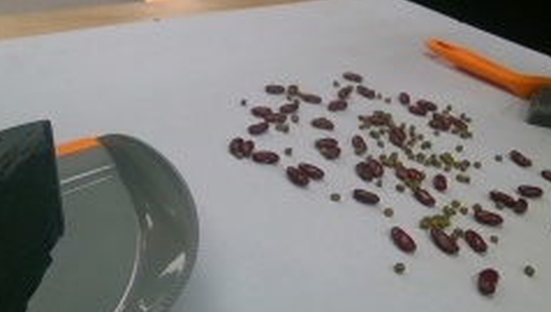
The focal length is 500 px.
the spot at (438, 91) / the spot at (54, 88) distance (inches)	13
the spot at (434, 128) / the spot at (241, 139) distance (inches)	6
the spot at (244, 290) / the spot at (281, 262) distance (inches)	1
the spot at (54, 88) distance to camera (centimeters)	33
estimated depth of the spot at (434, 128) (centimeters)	39
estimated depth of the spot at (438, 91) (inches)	18
